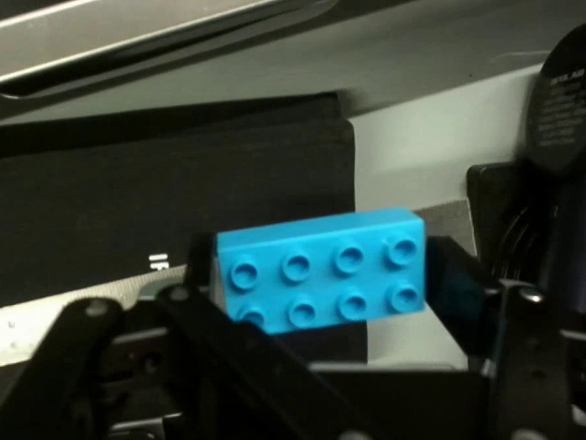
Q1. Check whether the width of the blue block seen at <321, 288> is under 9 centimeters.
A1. yes

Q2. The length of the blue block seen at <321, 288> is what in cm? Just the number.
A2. 6.8

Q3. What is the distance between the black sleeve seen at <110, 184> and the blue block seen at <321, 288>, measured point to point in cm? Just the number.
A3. 11.4

